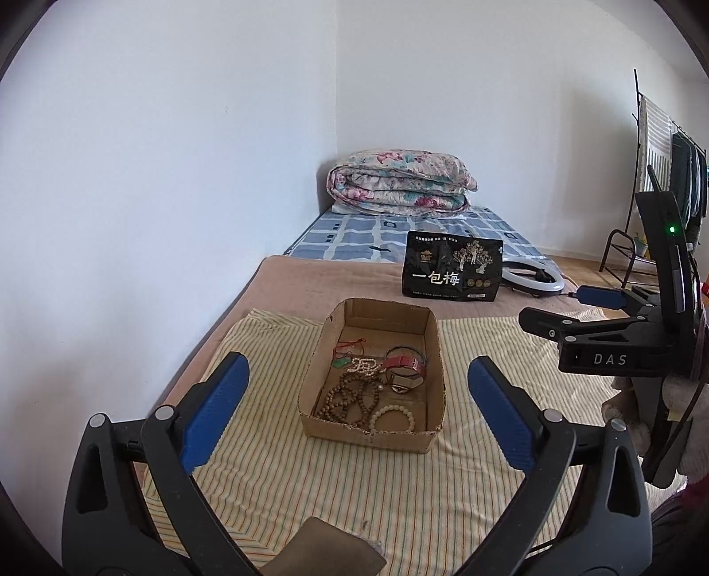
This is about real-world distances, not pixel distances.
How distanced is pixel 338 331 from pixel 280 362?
0.119 m

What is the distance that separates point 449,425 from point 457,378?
0.095 metres

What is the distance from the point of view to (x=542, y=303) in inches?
23.23

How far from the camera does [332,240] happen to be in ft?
3.299

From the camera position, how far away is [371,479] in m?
0.261

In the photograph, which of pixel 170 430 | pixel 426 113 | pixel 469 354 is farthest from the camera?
pixel 426 113

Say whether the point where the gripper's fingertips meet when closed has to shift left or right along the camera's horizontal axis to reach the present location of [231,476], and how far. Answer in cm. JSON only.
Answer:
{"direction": "left", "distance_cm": 15.2}

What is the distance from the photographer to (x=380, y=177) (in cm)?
125.0

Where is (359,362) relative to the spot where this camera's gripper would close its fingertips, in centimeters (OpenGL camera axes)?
(0.7, -9.7, -29.7)

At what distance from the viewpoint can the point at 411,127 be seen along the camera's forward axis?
152.5cm

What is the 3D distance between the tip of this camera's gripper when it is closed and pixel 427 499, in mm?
255

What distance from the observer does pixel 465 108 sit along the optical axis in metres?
1.410

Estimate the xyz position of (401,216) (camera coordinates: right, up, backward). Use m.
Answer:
(0.228, 0.311, -1.311)

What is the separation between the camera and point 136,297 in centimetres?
30.9

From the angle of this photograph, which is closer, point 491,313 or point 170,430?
point 170,430

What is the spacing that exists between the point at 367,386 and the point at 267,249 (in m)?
0.552

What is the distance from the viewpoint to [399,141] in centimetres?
158.0

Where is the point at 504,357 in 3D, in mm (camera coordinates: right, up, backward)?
(276, -143, -438)

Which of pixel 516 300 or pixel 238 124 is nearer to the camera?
pixel 238 124

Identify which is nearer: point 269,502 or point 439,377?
point 269,502

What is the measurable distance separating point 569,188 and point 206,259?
226.7 centimetres

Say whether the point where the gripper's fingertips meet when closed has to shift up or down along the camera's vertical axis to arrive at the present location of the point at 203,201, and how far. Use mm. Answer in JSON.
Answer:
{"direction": "up", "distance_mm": 187}

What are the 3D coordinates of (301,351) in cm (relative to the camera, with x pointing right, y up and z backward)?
(-9.3, -12.3, -45.8)

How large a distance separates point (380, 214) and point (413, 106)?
32.51 inches

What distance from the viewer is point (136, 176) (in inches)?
10.90

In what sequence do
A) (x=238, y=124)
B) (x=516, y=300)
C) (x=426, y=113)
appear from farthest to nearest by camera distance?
(x=426, y=113), (x=516, y=300), (x=238, y=124)

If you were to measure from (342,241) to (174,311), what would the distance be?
68.7 centimetres
